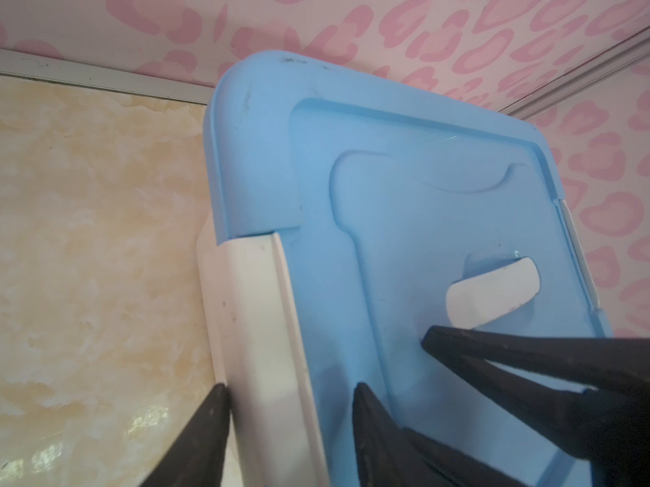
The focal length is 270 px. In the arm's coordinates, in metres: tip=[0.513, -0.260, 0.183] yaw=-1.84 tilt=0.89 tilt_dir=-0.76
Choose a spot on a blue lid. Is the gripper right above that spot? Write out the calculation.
Blue lid: at (404, 186)
Spot straight below the gripper: (286, 400)
Error right in the picture ~ 0.062 m
Error up in the picture ~ 0.087 m
Picture right, in the arm's axes = (cos(yaw), sin(yaw)) = (cos(-1.84), sin(-1.84)) = (-0.266, -0.964)
Picture up, in the arm's axes = (-sin(yaw), cos(yaw)) = (0.964, -0.266)
Move = error right * picture right + error up * picture up = 0.062 * (-0.266, -0.964) + 0.087 * (0.964, -0.266) = (0.067, -0.083) m
Target = tip + move = (0.513, -0.260) + (0.067, -0.083) = (0.580, -0.343) m
Length of the move = sqrt(0.067**2 + (-0.083)**2) = 0.107 m
Lined up (within 0.02 m)? 0.107 >= 0.02, so no
